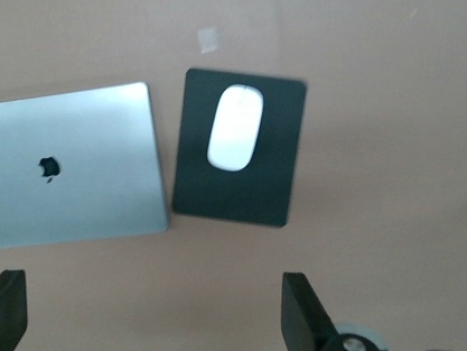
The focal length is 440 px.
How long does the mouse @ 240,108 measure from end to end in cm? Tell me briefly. around 11.8 cm
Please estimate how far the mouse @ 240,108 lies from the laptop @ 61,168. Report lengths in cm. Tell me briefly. Close to 26.0 cm.
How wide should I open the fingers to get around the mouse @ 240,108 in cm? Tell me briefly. 6.2 cm, roughly.
